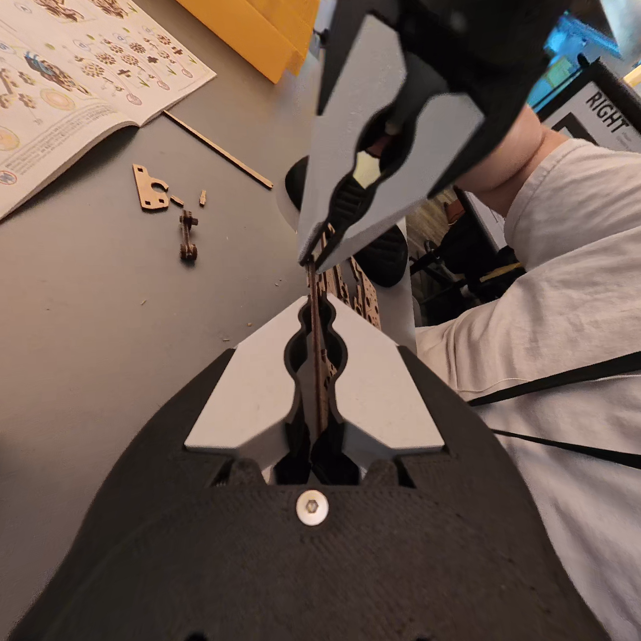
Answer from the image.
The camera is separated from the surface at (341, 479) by 16 cm.
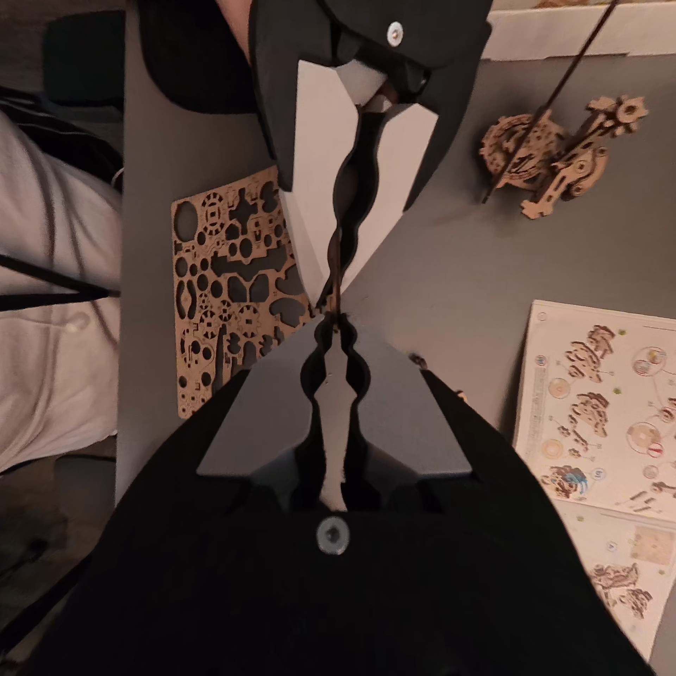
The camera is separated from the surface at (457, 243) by 22 cm.
